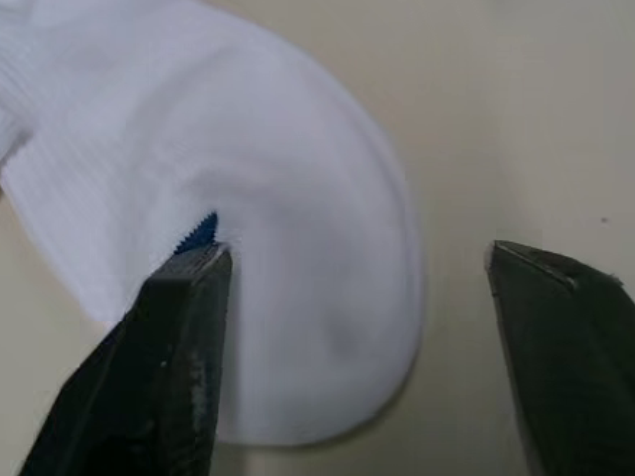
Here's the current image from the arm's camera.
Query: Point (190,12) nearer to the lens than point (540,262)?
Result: no
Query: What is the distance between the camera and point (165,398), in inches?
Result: 2.4 inches
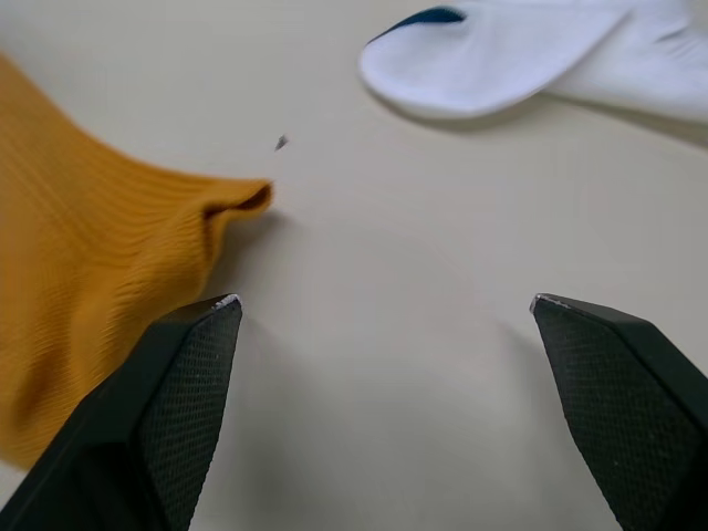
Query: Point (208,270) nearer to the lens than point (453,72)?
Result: yes
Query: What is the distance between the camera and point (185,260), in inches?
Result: 4.0 inches
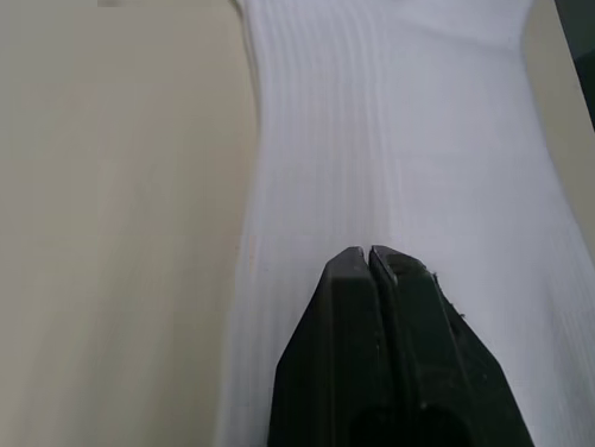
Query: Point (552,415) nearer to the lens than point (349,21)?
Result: yes
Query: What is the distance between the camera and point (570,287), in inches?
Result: 4.2 inches
